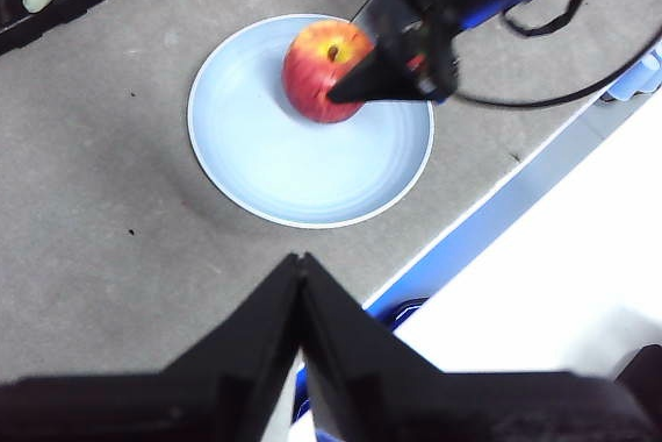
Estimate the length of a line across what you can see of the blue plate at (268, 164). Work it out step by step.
Physical size ~ 19.3 cm
Edge pixels: (216, 49), (390, 206)
Size in the image = sqrt((390 - 216)**2 + (206 - 49)**2) = 234 px
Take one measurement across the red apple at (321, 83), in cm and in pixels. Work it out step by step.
Physical size ~ 8.1 cm
Edge pixels: (315, 121), (334, 19)
Size in the image = sqrt((334 - 315)**2 + (121 - 19)**2) = 104 px
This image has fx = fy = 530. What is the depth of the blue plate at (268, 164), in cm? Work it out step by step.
Distance = focal length * physical size / size in the image = 530 * 19.3 / 234 = 43.7 cm
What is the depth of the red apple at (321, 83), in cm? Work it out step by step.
Distance = focal length * physical size / size in the image = 530 * 8.1 / 104 = 41.3 cm
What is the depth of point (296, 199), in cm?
41.4
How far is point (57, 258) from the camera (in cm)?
38.7
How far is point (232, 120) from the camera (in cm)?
43.5
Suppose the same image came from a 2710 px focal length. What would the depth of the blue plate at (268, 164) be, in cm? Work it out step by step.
Distance = focal length * physical size / size in the image = 2710 * 19.3 / 234 = 223.5 cm
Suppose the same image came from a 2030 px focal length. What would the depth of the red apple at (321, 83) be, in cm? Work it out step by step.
Distance = focal length * physical size / size in the image = 2030 * 8.1 / 104 = 158.1 cm
